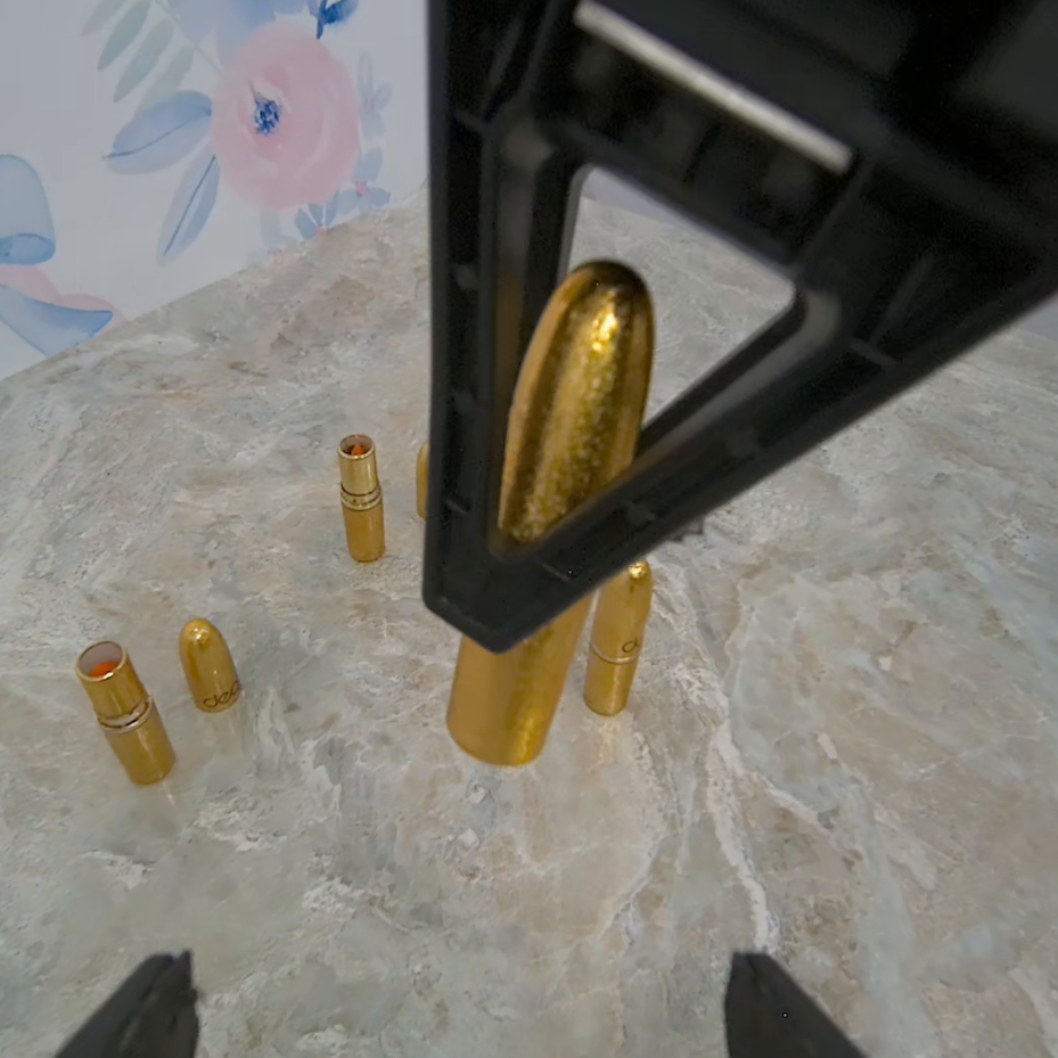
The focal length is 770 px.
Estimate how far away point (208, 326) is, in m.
0.529
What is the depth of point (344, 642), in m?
0.339
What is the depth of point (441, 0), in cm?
6.8
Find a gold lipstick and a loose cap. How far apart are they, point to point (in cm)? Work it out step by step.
Gold lipstick: pixel (567, 423), depth ≈ 10.3 cm
Loose cap: pixel (210, 665), depth ≈ 30.1 cm
Difference across the image ≈ 12.8 cm
Depth difference = 30.1 − 10.3 = 19.8 cm
Straight-line distance = √(difference across the image² + depth difference²) = √(12.8² + 19.8²) = 23.6 cm
